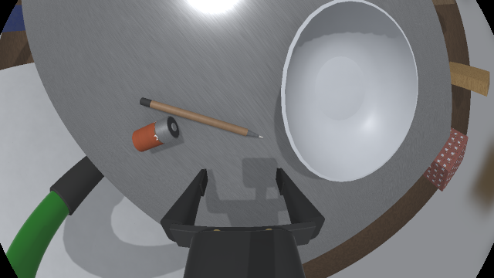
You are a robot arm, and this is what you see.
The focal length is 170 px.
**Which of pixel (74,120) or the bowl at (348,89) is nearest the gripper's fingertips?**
bowl at (348,89)

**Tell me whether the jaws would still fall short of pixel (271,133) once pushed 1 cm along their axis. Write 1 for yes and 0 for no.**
1

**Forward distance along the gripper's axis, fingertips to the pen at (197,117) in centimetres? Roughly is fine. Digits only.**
1

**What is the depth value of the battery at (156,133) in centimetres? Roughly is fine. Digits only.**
15

